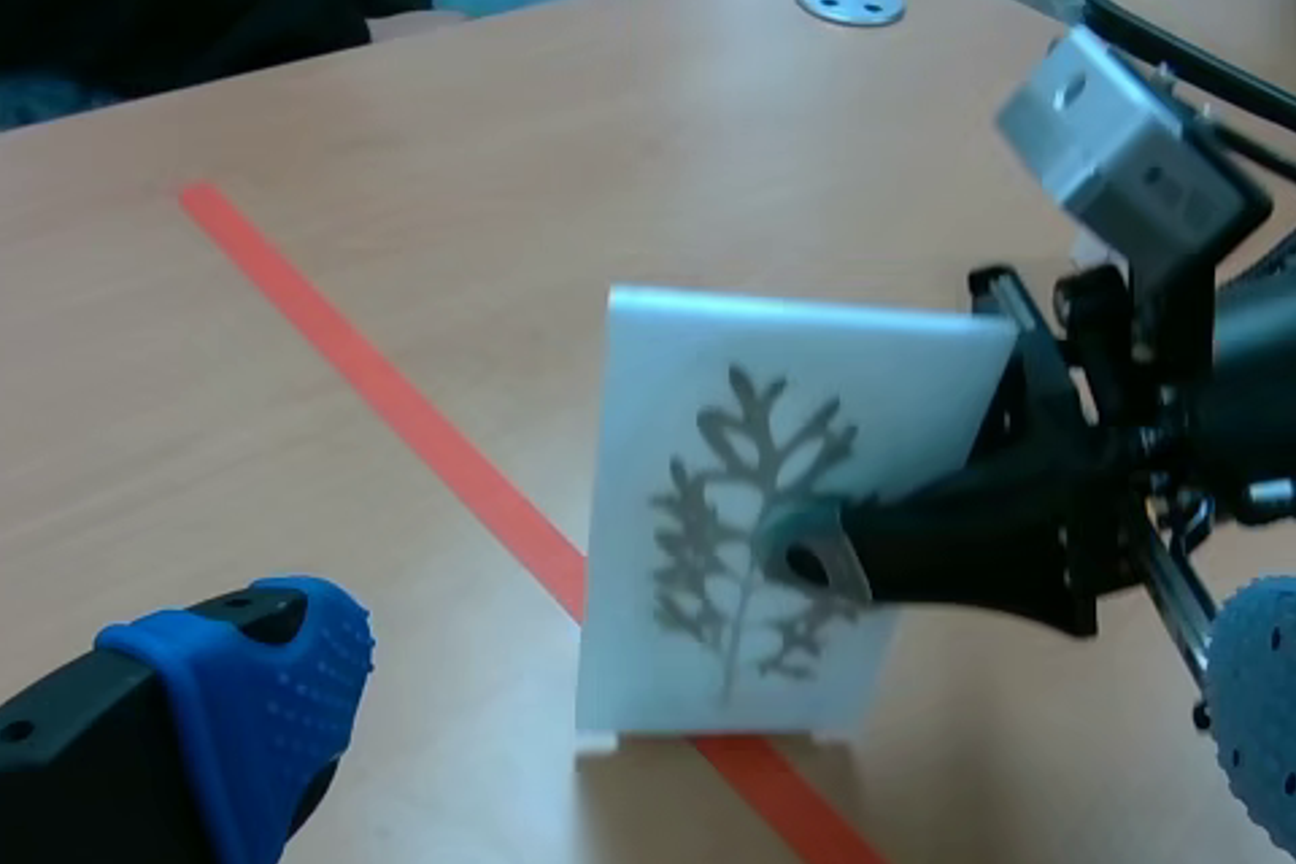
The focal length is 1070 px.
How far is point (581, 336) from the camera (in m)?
0.437
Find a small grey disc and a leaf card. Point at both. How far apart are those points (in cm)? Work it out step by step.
Small grey disc: pixel (849, 1), depth ≈ 67.2 cm
Leaf card: pixel (746, 409), depth ≈ 24.5 cm
Difference across the image ≈ 33.8 cm
Depth difference = 67.2 - 24.5 = 42.7 cm
Total distance = √(difference across the image² + depth difference²) = √(33.8² + 42.7²) = 54.5 cm
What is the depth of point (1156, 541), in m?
0.237
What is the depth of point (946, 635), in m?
0.363
